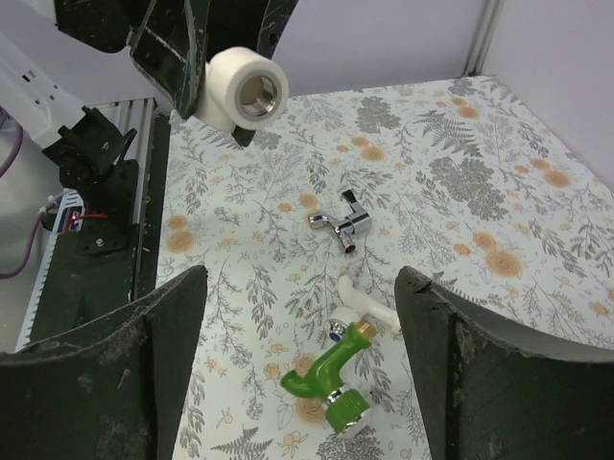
Question: Give an estimate of the distance between pixel 62,359 and pixel 472,152. In cm, please. Answer in JSON.
Answer: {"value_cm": 70.1}

Question: Determine whether pixel 472,152 or pixel 386,252 is closer to the camera. Answer in JSON.
Answer: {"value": "pixel 386,252"}

Question: Of the two, pixel 435,261 and pixel 62,359, which is closest to the camera? Answer in JSON.
Answer: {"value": "pixel 62,359"}

Question: Out of pixel 400,138 and pixel 120,195, which one is the farther away? Answer in JSON.
Answer: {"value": "pixel 400,138"}

